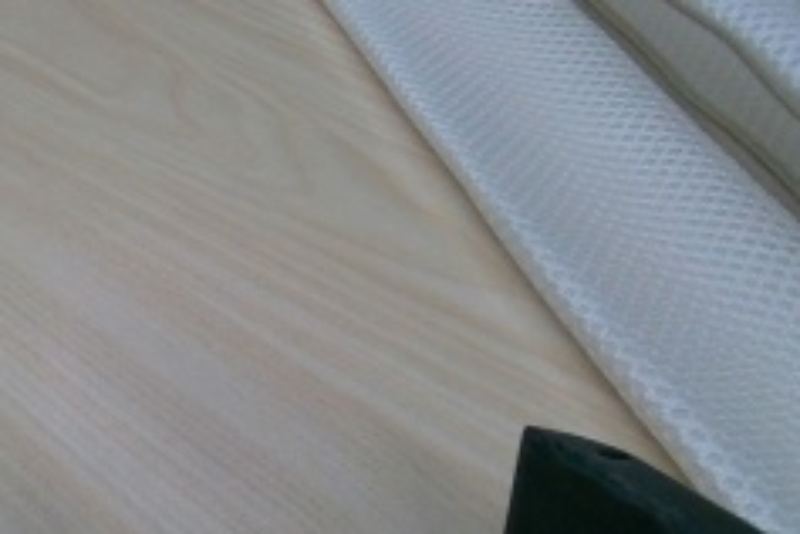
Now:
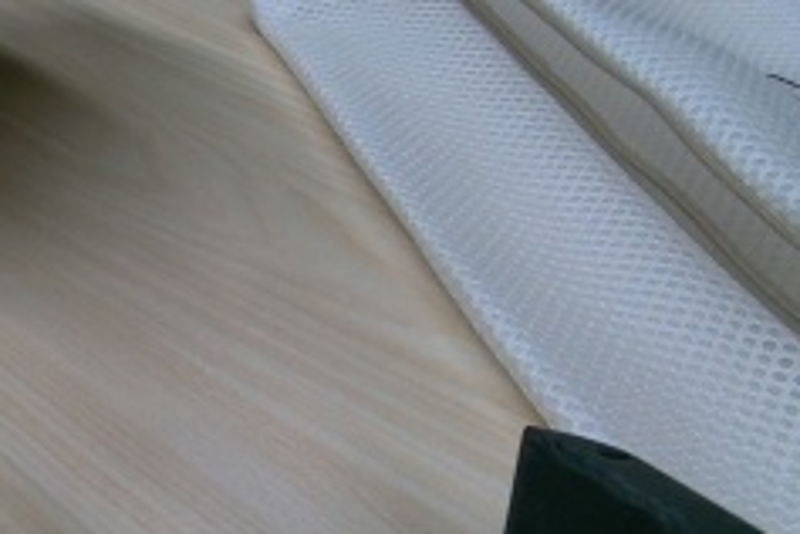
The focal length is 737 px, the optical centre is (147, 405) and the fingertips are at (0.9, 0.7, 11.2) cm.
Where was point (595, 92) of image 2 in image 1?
[658, 29]
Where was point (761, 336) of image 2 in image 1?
out of view
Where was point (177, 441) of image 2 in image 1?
[216, 402]
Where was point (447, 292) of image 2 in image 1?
[503, 247]
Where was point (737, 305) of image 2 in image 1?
out of view
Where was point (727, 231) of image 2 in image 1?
out of view
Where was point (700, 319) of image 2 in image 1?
[779, 278]
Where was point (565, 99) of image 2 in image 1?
[624, 39]
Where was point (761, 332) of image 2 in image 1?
out of view
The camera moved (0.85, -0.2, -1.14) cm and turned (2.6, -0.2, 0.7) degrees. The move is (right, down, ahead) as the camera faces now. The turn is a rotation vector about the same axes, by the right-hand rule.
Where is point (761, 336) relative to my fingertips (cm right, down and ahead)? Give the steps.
Match in image 1: out of view, so can't triangulate
Estimated depth ≈ 16.5 cm
Right of the camera ≈ 13.9 cm
Down from the camera ≈ -1.6 cm
From the fingertips = (right, down, depth) - fingertips = (13.9, -1.6, 16.5) - (0.9, 0.7, 11.2) = (13.0, -2.3, 5.3) cm
Between the fingers? no
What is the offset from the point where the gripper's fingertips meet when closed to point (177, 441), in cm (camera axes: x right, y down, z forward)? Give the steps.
Match in image 1: (216, 402)
Lens distortion: small
Without the rotation = (216, 402) rotated by (-2.6, 0.2, -0.7) degrees = (219, 435)
Shift in x = 219 - 177 = 42 px
Pixels from centre = 219 - 147 = 72 px
Depth = (focal length · move right - pixels from centre · move ahead) / shift = (737 · 0.85 - 72 · (-1.14)) / 42 = (626.45 - (-82.08)) / 42 = 708.53 / 42 = 16.9 cm
Right of the camera = (x - centre x) · depth / focal length = (177 - 147) · 16.9 / 737 = 0.7 cm
Down from the camera = (y - centre y) · depth / focal length = (441 - 405) · 16.9 / 737 = 0.8 cm
From the fingertips = (right, down, depth) - fingertips = (0.7, 0.8, 16.9) - (0.9, 0.7, 11.2) = (-0.2, 0.1, 5.7) cm
Between the fingers? no
